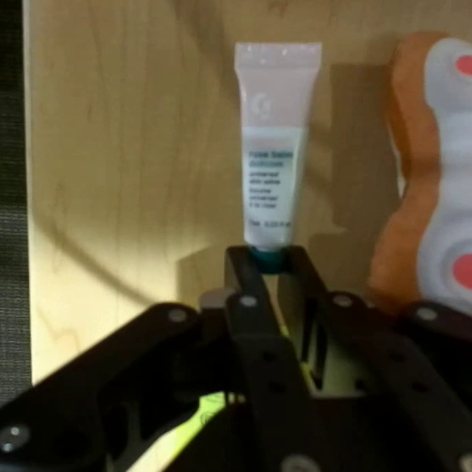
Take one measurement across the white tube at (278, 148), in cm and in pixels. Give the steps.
True size ≈ 6.0 cm
Endpoints: (278, 43), (278, 248)
Apparent size = 248 − 43 = 205 px
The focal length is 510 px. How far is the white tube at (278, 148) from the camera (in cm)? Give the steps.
Depth = focal length × true size ÷ apparent size = 510 × 6.0 ÷ 205 = 14.9 cm
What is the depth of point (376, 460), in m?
0.08
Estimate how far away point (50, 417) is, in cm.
8.8
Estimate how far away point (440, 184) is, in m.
0.14
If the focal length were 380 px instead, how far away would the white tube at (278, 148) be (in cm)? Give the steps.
Depth = focal length × true size ÷ apparent size = 380 × 6.0 ÷ 205 = 11.1 cm
